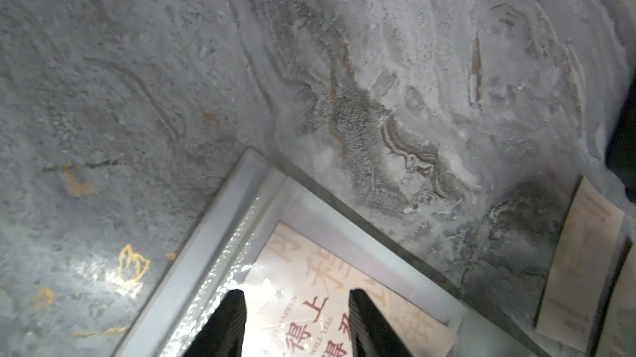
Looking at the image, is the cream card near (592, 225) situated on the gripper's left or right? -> From what I can see, right.
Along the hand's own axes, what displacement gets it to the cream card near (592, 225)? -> Move the gripper 29.4 centimetres right, 7.6 centimetres down and 13.5 centimetres forward.
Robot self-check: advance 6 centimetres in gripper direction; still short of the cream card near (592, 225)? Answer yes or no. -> yes
